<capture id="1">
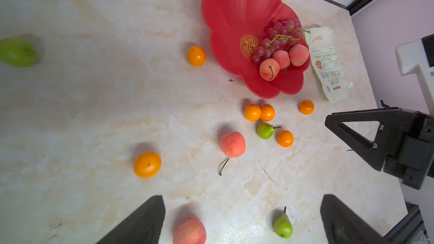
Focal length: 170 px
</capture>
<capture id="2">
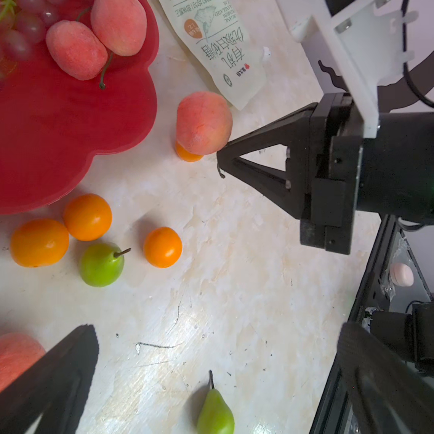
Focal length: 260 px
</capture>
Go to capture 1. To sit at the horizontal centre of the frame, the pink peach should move left.
